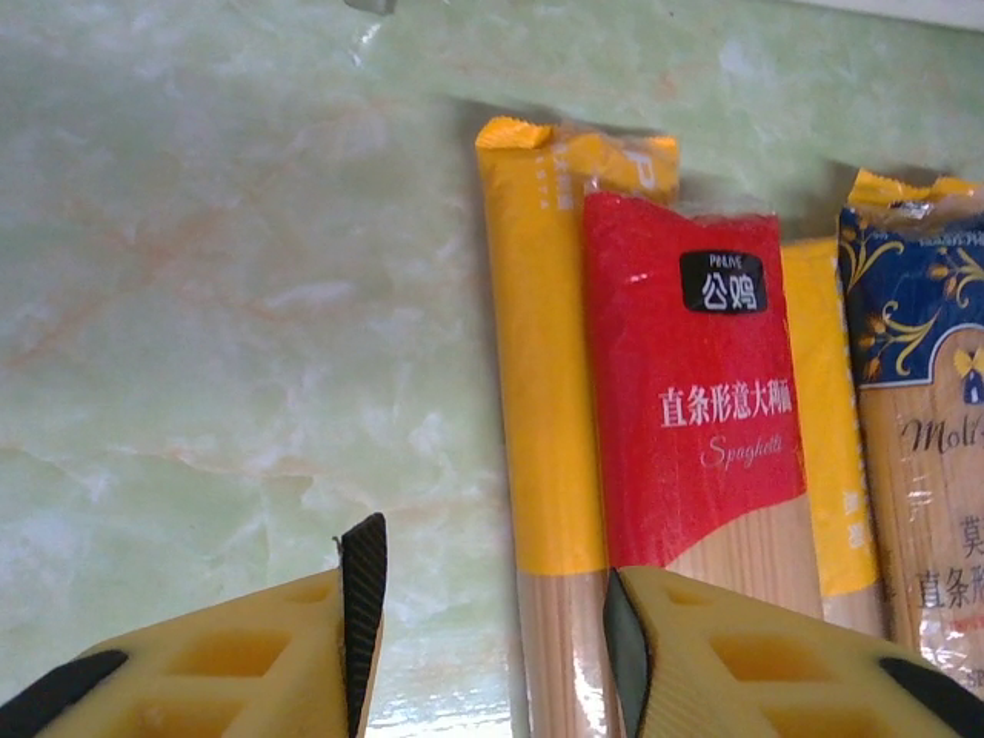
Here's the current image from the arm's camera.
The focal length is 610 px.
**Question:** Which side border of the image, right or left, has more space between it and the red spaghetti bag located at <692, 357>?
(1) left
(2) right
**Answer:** (1) left

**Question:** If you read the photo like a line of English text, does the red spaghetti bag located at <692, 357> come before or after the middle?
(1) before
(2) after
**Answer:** (2) after

